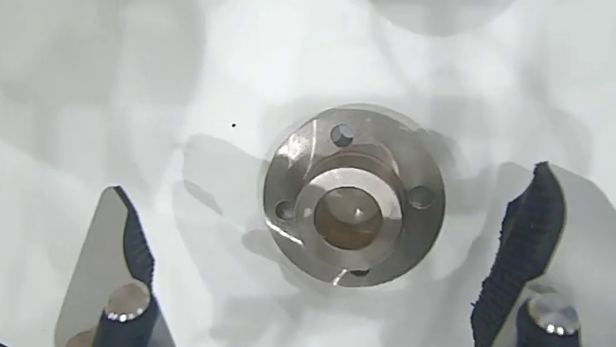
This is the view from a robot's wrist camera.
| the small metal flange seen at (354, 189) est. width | 5 centimeters |
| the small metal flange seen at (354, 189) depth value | 13 centimeters |
